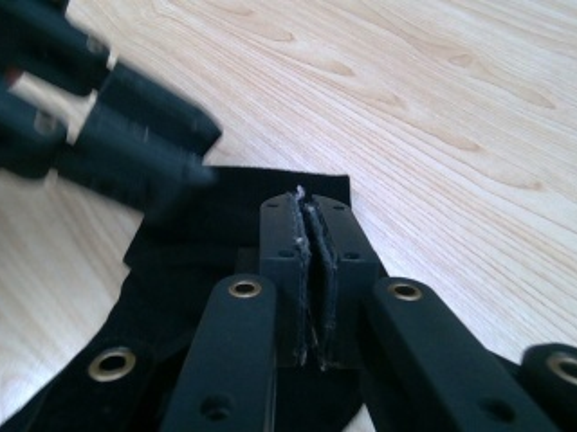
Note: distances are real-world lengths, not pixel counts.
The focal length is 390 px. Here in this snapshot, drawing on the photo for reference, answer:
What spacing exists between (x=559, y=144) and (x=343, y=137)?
0.110 meters

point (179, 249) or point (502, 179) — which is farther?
point (502, 179)

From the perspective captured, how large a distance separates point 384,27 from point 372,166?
0.119 m

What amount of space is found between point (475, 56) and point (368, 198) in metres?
0.131

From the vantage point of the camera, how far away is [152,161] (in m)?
0.109

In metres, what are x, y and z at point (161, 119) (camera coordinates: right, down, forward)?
(-0.038, -0.029, 0.115)

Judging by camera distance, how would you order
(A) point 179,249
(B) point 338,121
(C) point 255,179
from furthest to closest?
(B) point 338,121 > (C) point 255,179 > (A) point 179,249

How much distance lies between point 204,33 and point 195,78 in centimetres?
4.5

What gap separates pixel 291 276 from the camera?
0.250 feet

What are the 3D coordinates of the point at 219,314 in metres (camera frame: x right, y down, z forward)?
(-0.011, 0.016, 0.063)

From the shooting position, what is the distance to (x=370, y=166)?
196 mm

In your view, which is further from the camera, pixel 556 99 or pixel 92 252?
pixel 556 99

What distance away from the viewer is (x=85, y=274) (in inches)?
6.38

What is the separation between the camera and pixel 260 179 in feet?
0.605

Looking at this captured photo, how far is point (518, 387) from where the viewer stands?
50mm

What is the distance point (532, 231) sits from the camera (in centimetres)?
17.7

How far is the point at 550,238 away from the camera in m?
0.176

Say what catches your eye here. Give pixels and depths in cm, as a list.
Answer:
- cloth (186,238): 16.0 cm
